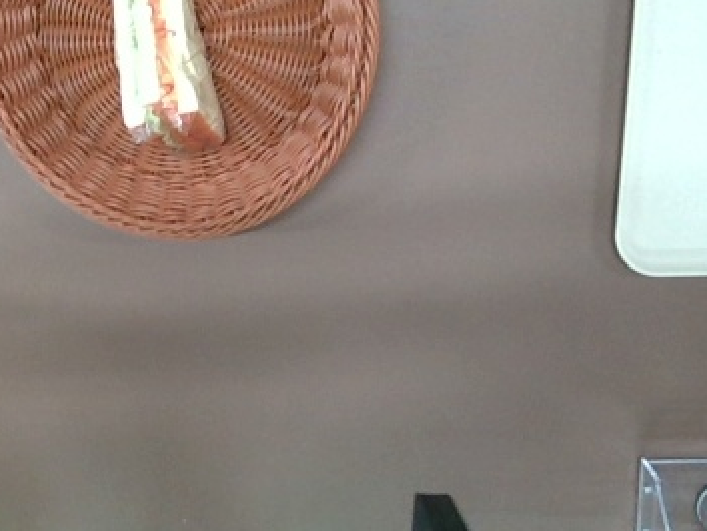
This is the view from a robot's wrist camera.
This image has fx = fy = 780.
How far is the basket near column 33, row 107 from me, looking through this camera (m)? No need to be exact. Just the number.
0.56
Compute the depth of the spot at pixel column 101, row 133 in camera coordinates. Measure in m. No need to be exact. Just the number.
0.59
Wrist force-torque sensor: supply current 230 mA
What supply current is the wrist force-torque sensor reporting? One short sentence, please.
The sensor reports a supply current of 230 mA.
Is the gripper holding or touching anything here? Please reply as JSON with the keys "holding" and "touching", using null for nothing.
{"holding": null, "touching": null}
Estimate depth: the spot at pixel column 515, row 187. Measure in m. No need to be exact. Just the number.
0.61
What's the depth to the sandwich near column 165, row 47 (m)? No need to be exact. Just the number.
0.50
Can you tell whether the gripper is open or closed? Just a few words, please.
Can't tell from this view
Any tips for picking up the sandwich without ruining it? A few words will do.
Grip gently, avoid squashing it
